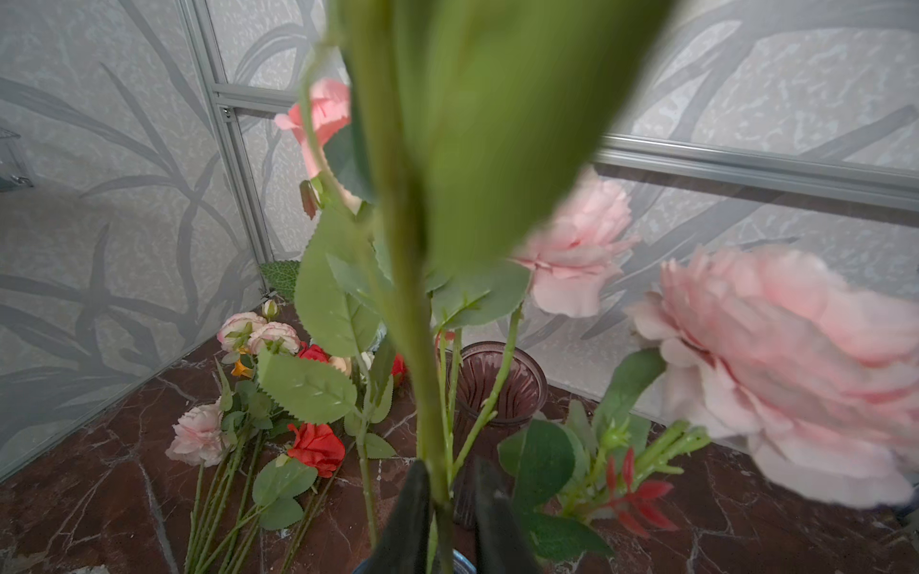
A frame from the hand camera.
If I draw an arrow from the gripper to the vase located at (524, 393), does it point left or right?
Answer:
right
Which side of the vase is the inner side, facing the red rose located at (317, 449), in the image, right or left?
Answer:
left
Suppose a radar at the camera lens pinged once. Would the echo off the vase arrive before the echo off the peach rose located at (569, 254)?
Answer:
no
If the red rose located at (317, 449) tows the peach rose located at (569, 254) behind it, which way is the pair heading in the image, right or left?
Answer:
left
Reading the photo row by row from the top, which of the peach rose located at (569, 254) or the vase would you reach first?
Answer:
the peach rose
